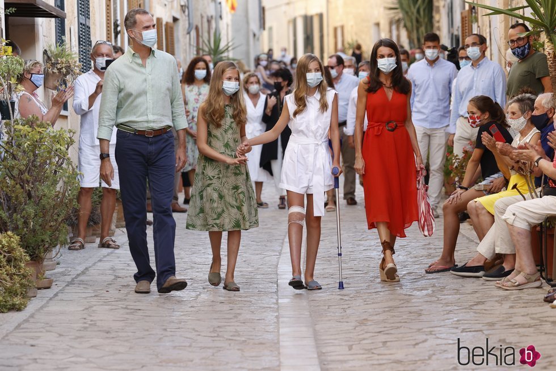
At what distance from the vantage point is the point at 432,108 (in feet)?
78.6

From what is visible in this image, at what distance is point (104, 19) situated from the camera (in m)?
30.4

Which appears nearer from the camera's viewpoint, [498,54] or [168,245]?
[168,245]

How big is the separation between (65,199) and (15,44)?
329cm

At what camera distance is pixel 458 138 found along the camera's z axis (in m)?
22.7

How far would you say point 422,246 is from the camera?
65.1ft

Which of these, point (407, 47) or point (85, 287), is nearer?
point (85, 287)

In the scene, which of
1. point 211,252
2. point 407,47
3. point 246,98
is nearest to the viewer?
point 211,252

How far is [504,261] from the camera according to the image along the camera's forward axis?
15602mm

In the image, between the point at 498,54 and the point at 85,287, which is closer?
the point at 85,287

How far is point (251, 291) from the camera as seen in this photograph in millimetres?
15344

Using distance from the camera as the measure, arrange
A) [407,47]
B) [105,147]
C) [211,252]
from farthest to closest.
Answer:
[407,47] → [211,252] → [105,147]

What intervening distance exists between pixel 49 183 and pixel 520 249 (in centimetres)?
363

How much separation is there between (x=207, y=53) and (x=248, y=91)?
2819 cm

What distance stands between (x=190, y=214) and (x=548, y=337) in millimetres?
4955

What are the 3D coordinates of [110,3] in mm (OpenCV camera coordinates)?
(-2716, -2960, 31594)

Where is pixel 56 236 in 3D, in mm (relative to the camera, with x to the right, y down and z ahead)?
(-1725, 398, 15134)

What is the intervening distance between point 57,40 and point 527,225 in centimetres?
1050

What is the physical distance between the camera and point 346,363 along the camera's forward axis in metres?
10.7

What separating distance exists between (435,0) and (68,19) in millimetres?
31892

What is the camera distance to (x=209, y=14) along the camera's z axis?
6440 cm

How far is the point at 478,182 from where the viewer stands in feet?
66.5

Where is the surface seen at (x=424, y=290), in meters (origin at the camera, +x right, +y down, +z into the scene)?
(1.13, 0.80, 14.97)
